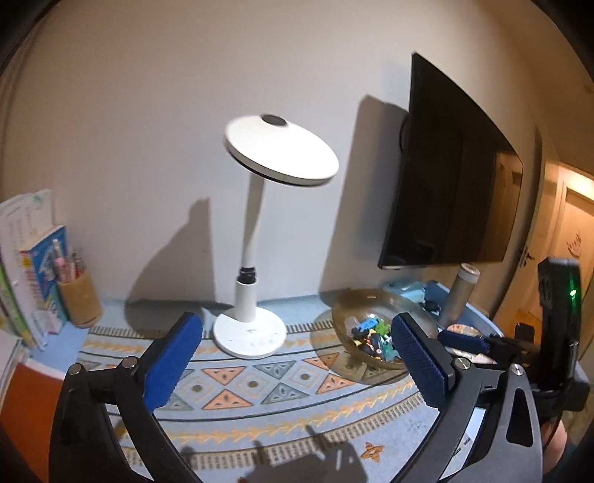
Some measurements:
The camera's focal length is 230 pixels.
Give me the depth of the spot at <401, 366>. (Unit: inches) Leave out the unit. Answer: 13.7
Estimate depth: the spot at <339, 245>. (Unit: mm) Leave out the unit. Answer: 576
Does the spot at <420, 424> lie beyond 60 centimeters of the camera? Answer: no
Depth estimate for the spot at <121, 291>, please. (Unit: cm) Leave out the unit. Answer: 43.2
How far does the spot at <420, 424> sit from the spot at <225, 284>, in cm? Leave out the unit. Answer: 52.0
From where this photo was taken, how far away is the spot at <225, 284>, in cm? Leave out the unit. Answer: 51.9
